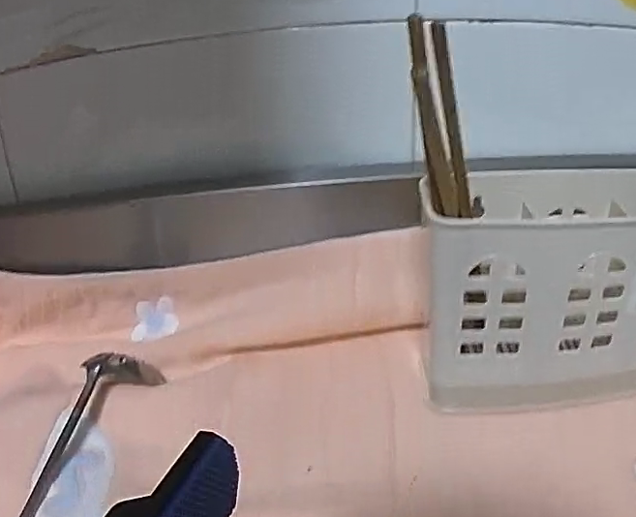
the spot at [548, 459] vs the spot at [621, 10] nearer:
spot at [548, 459]
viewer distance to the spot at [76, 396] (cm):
38.6
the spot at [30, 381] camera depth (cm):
41.1
